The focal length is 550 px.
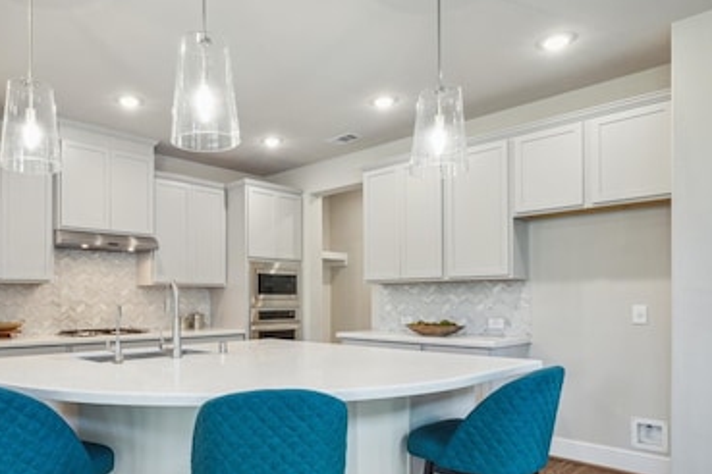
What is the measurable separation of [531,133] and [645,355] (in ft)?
5.56

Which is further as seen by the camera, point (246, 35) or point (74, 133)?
point (74, 133)

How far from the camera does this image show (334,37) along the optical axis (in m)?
3.30

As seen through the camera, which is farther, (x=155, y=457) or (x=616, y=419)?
(x=616, y=419)

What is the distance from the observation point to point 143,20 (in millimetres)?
2900

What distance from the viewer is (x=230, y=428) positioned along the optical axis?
4.56 ft

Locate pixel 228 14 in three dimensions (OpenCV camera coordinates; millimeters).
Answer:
(-682, -1142, 2929)

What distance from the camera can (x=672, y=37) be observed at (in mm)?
3463

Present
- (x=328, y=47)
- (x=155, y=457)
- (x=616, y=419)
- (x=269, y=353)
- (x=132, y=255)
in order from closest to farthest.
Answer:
(x=155, y=457)
(x=269, y=353)
(x=328, y=47)
(x=616, y=419)
(x=132, y=255)

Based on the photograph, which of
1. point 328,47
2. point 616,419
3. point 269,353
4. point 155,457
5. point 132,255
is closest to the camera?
point 155,457

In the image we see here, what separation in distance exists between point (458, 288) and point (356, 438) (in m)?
3.06

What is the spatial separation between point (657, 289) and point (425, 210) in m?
1.69

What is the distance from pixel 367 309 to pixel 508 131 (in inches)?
140

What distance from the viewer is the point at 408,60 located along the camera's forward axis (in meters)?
3.68

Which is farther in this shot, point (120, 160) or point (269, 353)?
point (120, 160)

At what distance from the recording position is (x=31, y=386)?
1553 mm

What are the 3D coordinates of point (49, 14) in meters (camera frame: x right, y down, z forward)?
(-1.59, -1.15, 2.75)

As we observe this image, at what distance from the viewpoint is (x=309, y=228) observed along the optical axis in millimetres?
5994

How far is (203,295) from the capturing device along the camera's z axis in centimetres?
555

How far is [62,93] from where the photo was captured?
12.2ft

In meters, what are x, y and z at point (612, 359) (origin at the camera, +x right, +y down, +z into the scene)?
(1.72, 0.87, 4.13)

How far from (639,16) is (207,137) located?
245cm

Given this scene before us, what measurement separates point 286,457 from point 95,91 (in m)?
3.25
